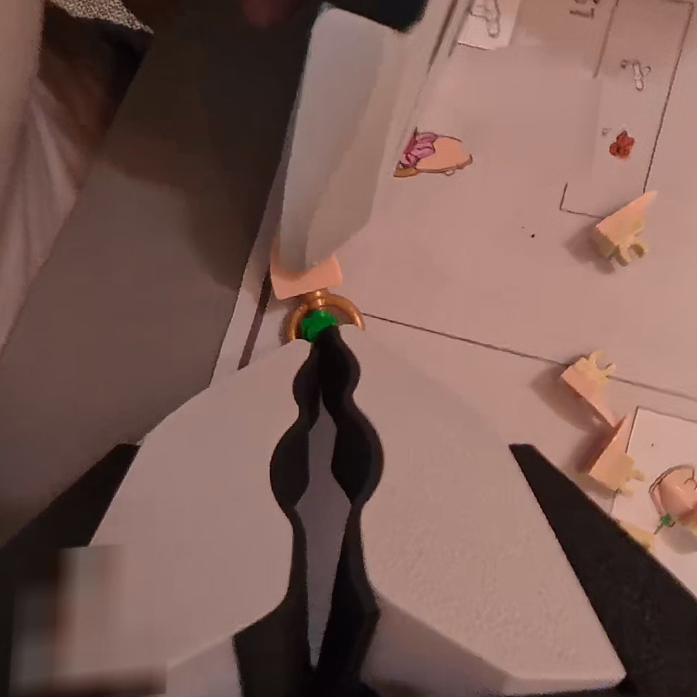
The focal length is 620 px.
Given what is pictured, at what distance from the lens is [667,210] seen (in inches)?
5.81

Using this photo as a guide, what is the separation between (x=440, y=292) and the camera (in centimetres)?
15.0

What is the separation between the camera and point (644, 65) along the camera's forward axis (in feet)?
0.51

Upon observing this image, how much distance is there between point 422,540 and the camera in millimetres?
78

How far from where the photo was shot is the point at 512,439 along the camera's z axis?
142 millimetres

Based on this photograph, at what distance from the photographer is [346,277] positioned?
153 mm

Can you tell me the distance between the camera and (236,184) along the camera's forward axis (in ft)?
0.53

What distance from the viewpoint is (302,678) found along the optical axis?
0.442 feet
